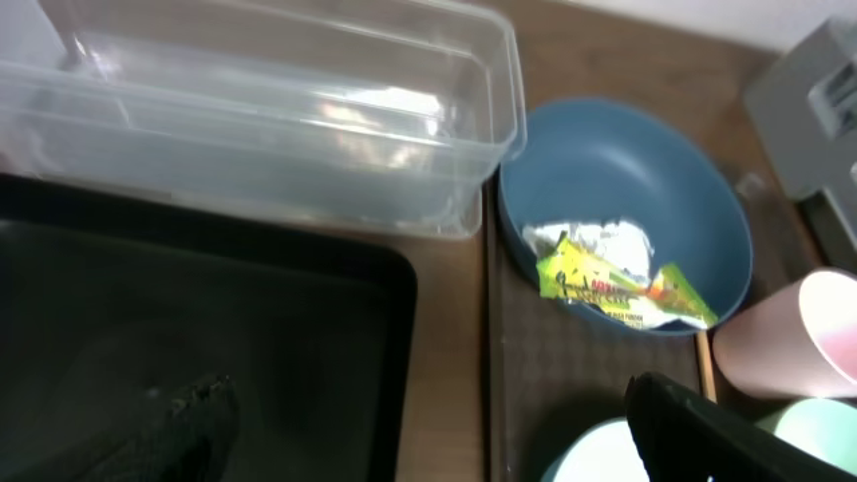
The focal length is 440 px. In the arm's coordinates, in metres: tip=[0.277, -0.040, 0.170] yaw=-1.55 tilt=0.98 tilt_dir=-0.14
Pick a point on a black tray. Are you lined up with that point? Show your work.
Black tray: at (158, 295)
Spot straight below the gripper: (353, 448)
Gap right in the image: about -0.124 m
Gap up in the image: about 0.080 m
Image right, in the arm's axes = (cos(yaw), sin(yaw)) = (cos(-1.55), sin(-1.55)) = (0.021, -1.000)
Image up, in the arm's axes = (-sin(yaw), cos(yaw)) = (1.000, 0.021)
Move = gap right * image right + gap up * image up = -0.124 * (0.021, -1.000) + 0.080 * (1.000, 0.021) = (0.077, 0.126) m
New position = tip + move = (0.277, -0.040) + (0.077, 0.126) = (0.354, 0.086) m
Distance to move = sqrt(0.077^2 + 0.126^2) = 0.148 m
Lined up (within 0.02 m)? 0.148 >= 0.02, so no
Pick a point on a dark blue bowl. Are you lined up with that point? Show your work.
Dark blue bowl: at (605, 168)
Spot straight below the gripper: (353, 448)
Gap right in the image: about 0.197 m
Gap up in the image: about 0.227 m
Image right, in the arm's axes = (cos(yaw), sin(yaw)) = (cos(-1.55), sin(-1.55)) = (0.021, -1.000)
Image up, in the arm's axes = (-sin(yaw), cos(yaw)) = (1.000, 0.021)
Move = gap right * image right + gap up * image up = 0.197 * (0.021, -1.000) + 0.227 * (1.000, 0.021) = (0.231, -0.192) m
New position = tip + move = (0.277, -0.040) + (0.231, -0.192) = (0.508, -0.232) m
Distance to move = sqrt(0.231^2 + (-0.192)^2) = 0.300 m
Lined up (within 0.02 m)? 0.300 >= 0.02, so no
